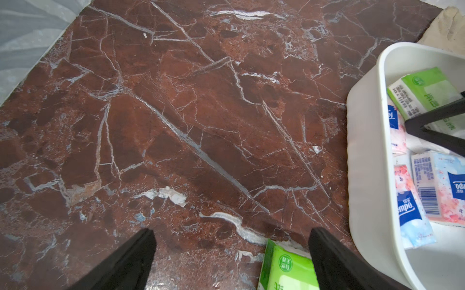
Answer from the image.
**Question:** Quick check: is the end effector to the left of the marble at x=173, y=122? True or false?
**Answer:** false

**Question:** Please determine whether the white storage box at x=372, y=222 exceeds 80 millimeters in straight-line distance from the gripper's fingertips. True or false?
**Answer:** true

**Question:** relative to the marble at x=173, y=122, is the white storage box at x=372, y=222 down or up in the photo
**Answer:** down

